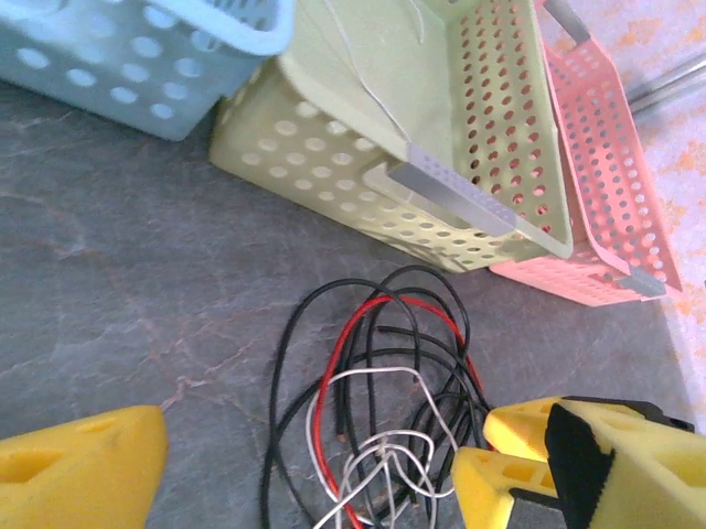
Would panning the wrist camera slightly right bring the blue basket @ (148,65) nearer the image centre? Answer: No.
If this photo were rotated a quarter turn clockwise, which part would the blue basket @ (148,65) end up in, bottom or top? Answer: Top.
